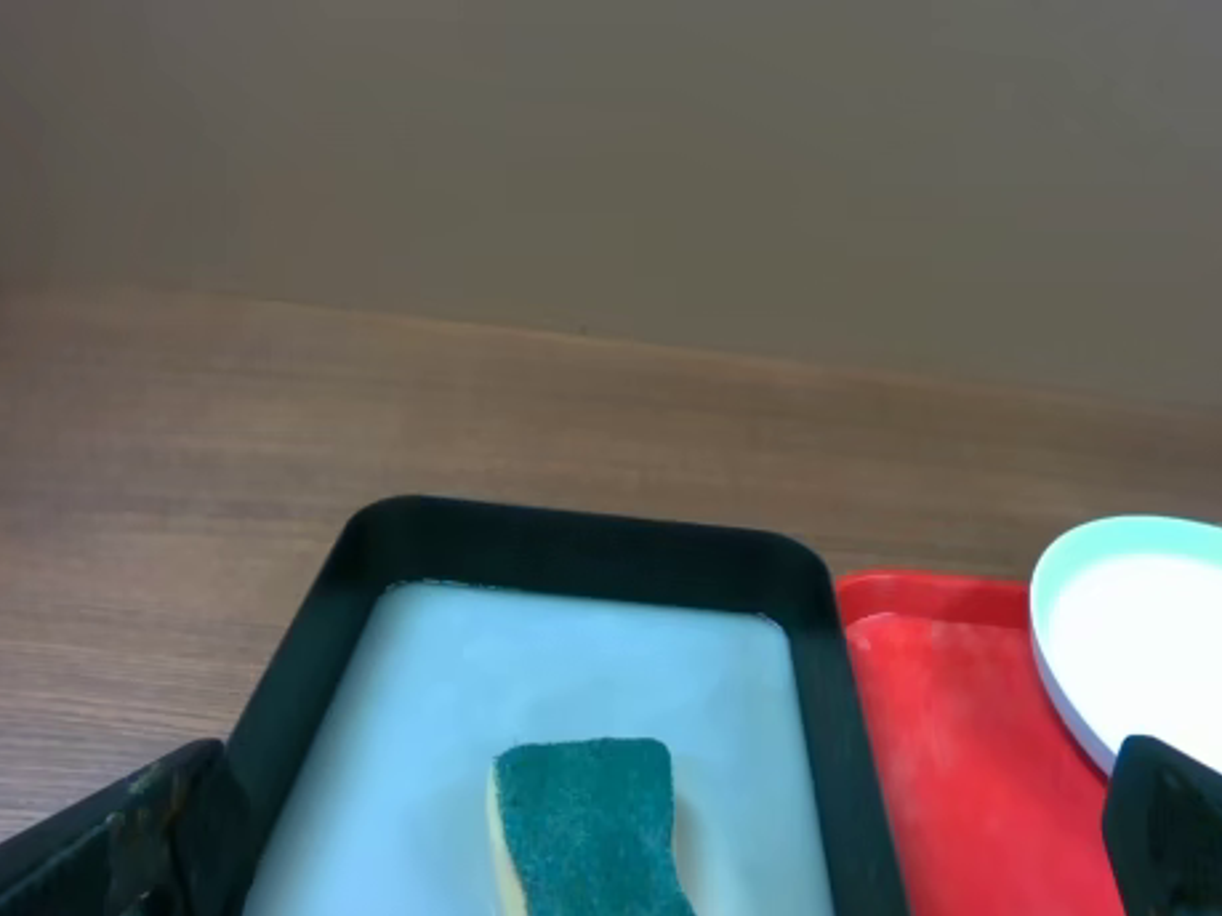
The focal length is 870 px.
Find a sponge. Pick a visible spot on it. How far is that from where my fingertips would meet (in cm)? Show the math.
Where the fingertips would meet: at (669, 787), depth ~ 9.5 cm
Sponge: at (579, 794), depth ~ 24.8 cm
Forward = object depth - fingertip depth = 24.8 - 9.5 = 15.3 cm
Right of the fingertips ~ -2.8 cm
Down from the fingertips ~ 5.6 cm
Total distance = sqrt(forward**2 + right**2 + down**2) = sqrt(15.3**2 + (-2.8)**2 + 5.6**2) = 16.5 cm
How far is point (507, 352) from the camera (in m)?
0.564
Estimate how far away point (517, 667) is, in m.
0.327
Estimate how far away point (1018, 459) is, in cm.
52.8
